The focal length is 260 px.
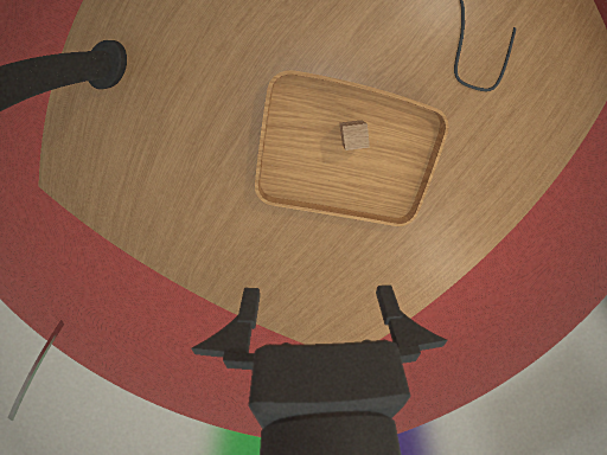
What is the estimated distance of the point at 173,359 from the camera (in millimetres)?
1969

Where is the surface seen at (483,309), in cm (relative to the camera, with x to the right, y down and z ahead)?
(137.2, 63.0, 158.7)

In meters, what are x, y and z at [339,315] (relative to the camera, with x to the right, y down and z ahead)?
(0.089, 0.217, 0.608)

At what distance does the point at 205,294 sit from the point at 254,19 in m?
0.567

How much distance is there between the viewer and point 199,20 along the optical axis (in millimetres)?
282

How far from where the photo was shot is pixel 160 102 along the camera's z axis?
1.143ft

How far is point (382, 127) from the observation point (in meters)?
0.373

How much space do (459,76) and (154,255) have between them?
0.692 meters

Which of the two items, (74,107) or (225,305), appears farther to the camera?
(225,305)

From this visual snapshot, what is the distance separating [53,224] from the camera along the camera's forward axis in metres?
1.205

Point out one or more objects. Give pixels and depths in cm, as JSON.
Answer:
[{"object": "block", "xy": [355, 135], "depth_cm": 34.7}, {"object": "tray", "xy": [334, 173], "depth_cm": 41.6}]

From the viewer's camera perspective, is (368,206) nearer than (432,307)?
Yes

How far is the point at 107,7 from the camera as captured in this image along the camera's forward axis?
0.239 metres

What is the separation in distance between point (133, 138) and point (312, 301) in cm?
50.6

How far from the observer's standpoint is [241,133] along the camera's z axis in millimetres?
383

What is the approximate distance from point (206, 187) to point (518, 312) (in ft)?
8.353

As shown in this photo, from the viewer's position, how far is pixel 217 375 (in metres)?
2.068
